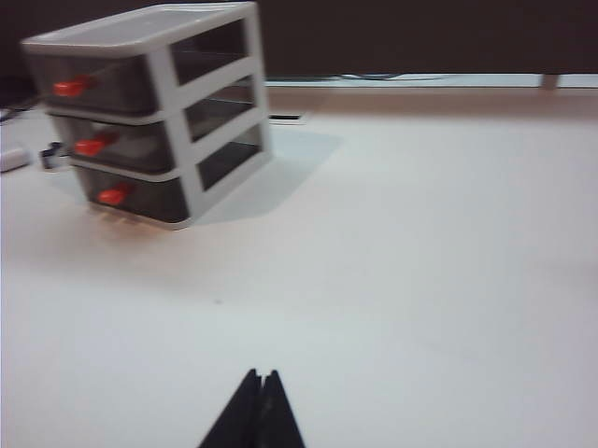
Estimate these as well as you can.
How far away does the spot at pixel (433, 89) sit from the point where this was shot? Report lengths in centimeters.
63.4
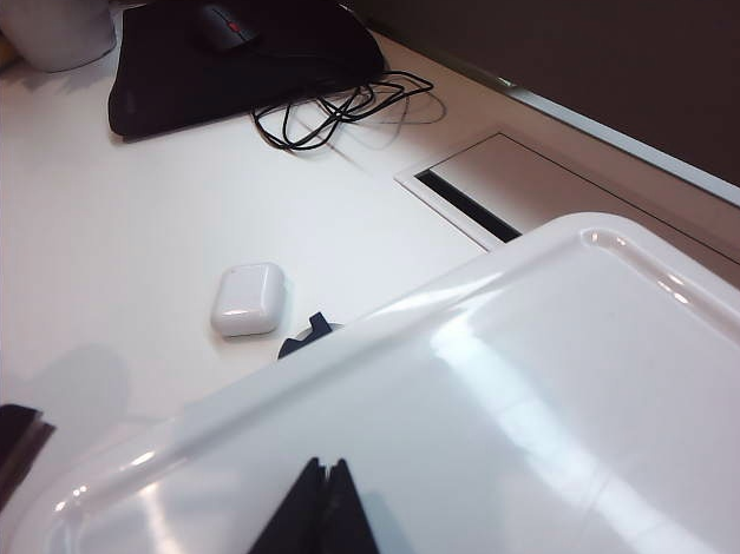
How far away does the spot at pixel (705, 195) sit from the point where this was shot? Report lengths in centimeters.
37.7
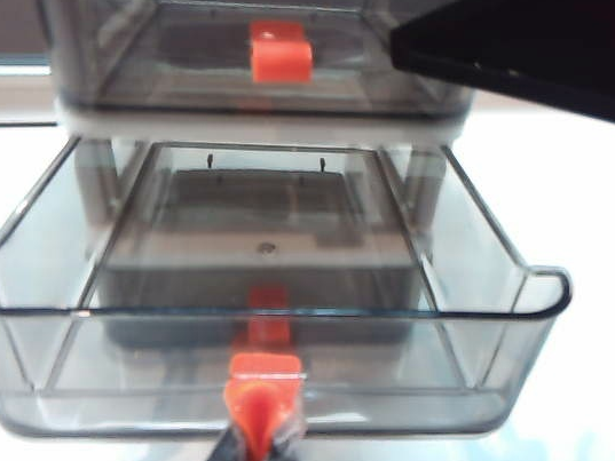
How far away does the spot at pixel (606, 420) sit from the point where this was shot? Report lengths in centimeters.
20.8
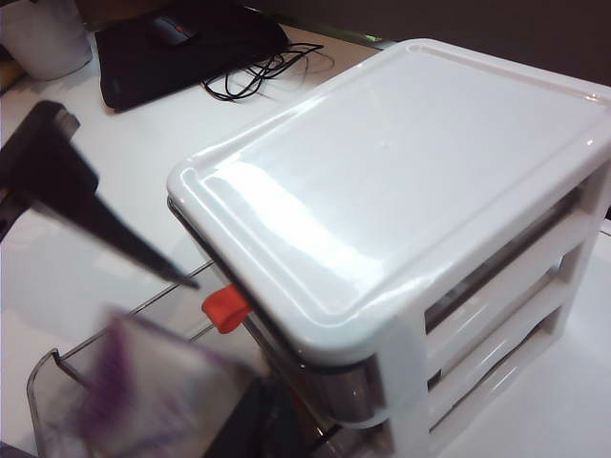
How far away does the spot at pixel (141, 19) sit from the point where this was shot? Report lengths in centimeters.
84.0
